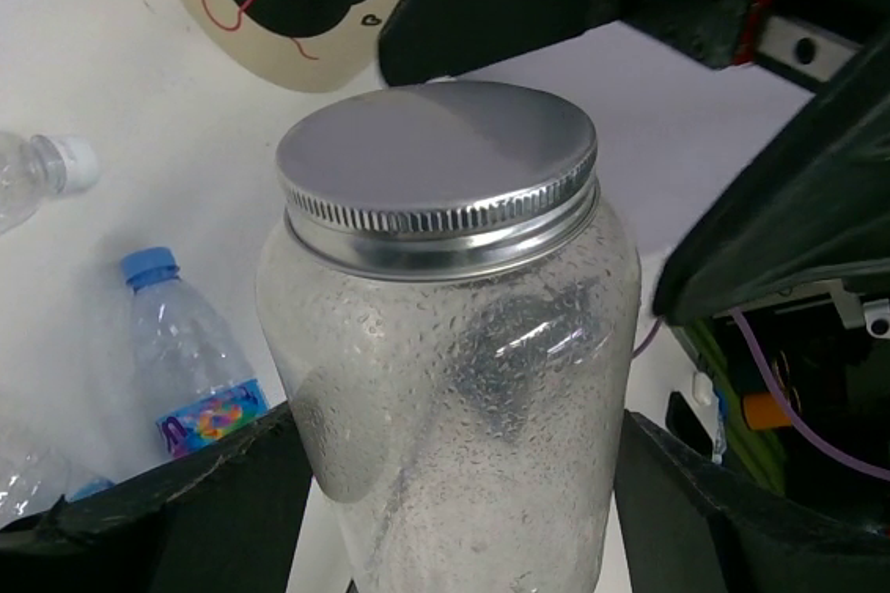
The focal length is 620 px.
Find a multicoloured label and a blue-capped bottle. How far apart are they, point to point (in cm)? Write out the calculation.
Multicoloured label: at (200, 423), depth ~ 36.3 cm
Blue-capped bottle: at (200, 392), depth ~ 37.0 cm
Offset across the image ~ 1.8 cm
Depth offset = 37.0 - 36.3 = 0.7 cm
Total distance = sqrt(offset across the image**2 + depth offset**2) = sqrt(1.8**2 + 0.7**2) = 1.9 cm
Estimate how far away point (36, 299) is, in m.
0.358
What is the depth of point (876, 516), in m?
3.523
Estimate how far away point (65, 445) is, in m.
0.354
